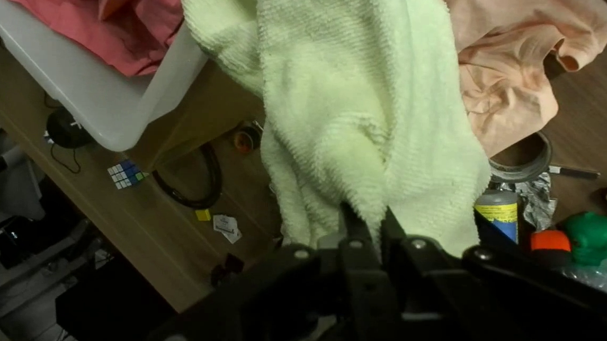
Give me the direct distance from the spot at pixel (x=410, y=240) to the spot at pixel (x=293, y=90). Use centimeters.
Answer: 8.4cm
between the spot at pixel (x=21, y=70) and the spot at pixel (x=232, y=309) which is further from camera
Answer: the spot at pixel (x=21, y=70)
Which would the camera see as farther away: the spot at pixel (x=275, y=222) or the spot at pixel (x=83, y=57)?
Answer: the spot at pixel (x=275, y=222)
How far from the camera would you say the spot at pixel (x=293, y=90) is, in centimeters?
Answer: 17.6cm
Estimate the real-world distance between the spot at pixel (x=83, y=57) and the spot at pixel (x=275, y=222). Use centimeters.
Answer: 49.6cm
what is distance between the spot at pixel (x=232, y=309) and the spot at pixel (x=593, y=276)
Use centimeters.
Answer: 60.6cm
